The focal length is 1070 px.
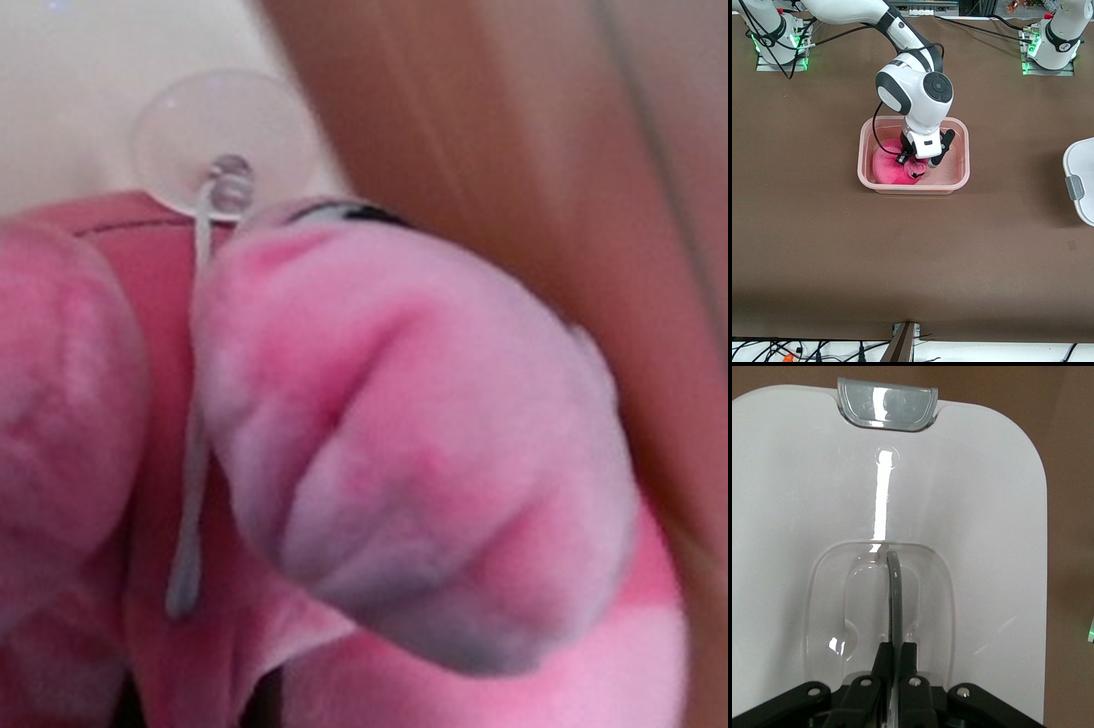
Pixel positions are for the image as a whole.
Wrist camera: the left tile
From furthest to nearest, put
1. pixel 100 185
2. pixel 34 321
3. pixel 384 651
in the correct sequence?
pixel 100 185 > pixel 384 651 > pixel 34 321

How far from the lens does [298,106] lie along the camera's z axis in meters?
0.239

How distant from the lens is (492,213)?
263 mm

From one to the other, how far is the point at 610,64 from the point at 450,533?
142 mm

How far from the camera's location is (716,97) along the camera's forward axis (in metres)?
0.245

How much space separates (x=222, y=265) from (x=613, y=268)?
0.122 m

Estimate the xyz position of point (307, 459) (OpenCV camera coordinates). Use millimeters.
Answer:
(-8, 13, 142)

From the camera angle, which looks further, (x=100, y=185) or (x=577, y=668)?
(x=100, y=185)

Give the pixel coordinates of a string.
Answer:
(200,329)

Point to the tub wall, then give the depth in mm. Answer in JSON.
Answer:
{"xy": [552, 26], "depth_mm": 242}

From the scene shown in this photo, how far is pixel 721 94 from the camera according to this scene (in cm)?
24.6

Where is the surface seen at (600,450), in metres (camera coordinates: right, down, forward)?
(0.033, 0.012, 0.154)

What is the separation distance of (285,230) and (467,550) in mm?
52

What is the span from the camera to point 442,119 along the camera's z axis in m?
0.252

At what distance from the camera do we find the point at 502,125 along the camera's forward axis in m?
0.252

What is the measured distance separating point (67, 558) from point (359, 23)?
0.492 ft

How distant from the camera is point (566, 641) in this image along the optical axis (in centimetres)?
14.9

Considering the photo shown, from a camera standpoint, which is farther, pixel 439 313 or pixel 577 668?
pixel 577 668

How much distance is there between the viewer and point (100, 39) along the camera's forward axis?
23.0 cm
